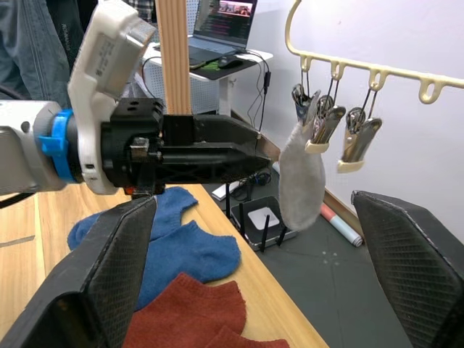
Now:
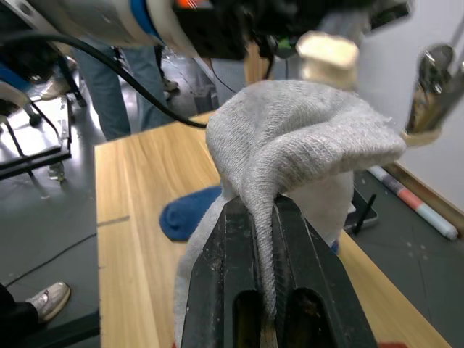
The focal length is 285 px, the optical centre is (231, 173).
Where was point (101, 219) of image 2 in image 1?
[2, 241]
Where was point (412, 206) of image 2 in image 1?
[327, 219]
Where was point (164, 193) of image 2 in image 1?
[76, 211]
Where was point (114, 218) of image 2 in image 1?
[17, 239]
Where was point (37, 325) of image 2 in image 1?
out of view
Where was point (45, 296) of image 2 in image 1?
out of view
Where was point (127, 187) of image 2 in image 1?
[34, 205]
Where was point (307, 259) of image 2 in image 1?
on the gripper
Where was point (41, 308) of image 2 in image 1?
out of view
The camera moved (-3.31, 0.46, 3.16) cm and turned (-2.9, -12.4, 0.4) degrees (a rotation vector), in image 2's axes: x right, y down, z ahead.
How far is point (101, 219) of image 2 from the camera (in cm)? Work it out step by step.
Same point in image 1: (2, 241)
Lens distortion: small
With the camera's turn undone = (2, 241) rotated by (2.9, 12.4, -0.4) degrees = (92, 219)
Shift in x = 92 - 101 = -9 px, too small to triangulate
Depth ≈ 39.1 cm
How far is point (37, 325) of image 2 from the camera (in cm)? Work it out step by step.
Same point in image 1: out of view, so can't triangulate
Depth ≈ 96.7 cm
